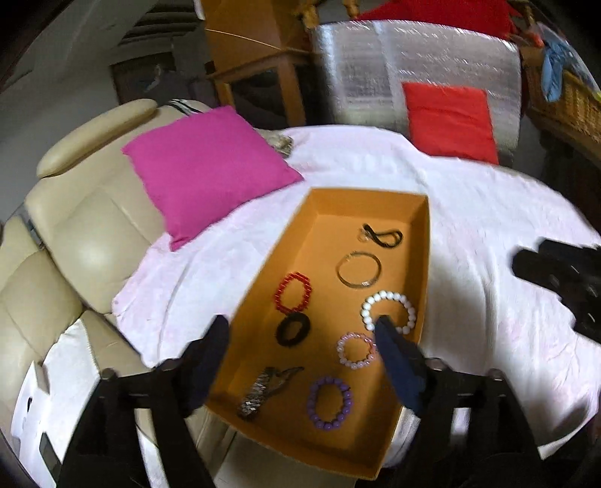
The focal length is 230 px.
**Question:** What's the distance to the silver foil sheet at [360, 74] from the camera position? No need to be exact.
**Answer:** approximately 80 cm

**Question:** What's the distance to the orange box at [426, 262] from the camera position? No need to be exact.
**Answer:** approximately 24 cm

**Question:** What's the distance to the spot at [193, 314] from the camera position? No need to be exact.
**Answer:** approximately 35 cm

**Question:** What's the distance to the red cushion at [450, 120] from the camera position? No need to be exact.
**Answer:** approximately 66 cm

